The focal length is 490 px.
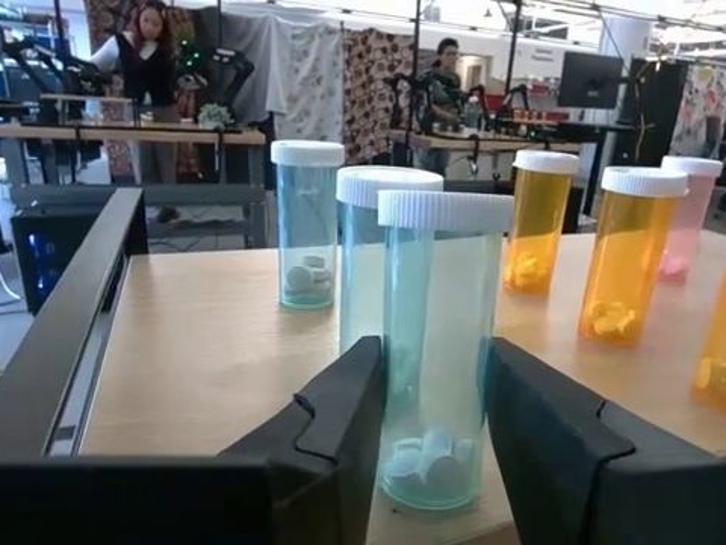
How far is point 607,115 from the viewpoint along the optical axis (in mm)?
3777

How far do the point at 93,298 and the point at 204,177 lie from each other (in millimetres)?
3236

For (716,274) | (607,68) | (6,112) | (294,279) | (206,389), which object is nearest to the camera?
(206,389)

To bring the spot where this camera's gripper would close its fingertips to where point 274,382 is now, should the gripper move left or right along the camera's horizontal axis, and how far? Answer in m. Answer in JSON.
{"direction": "left", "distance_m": 0.043}

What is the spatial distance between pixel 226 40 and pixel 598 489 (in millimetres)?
3985

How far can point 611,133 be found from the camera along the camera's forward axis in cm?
388.7

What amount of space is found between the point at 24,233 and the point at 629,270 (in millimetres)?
2413

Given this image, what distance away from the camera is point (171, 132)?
246.8 centimetres

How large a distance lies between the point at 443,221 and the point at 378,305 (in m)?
0.046

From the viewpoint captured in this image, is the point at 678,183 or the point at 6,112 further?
the point at 6,112

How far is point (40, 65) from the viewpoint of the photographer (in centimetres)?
272.5

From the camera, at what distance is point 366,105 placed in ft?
14.817

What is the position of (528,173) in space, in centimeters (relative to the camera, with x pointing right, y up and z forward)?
(7.1, 4.2, 20.5)

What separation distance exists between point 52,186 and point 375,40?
120.96 inches

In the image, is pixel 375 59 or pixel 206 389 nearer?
pixel 206 389

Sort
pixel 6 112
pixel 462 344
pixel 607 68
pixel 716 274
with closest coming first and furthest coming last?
1. pixel 462 344
2. pixel 716 274
3. pixel 6 112
4. pixel 607 68

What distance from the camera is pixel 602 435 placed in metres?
0.062

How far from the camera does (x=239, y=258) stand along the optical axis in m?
0.249

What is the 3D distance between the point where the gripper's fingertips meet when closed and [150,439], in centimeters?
7.1

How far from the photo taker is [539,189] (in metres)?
0.205

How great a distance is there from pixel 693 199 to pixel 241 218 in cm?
299.7

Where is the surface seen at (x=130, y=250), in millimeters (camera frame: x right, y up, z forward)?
(-111, 10, 242)

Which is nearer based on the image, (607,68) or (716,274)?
(716,274)

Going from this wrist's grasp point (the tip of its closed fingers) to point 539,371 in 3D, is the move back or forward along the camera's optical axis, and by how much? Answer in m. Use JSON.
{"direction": "back", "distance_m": 0.025}

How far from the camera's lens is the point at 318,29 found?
13.897 ft

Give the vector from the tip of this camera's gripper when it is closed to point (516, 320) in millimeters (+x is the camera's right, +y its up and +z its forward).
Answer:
(43, 1, 82)

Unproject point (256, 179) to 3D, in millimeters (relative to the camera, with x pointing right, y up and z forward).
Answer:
(-607, 534, 2866)
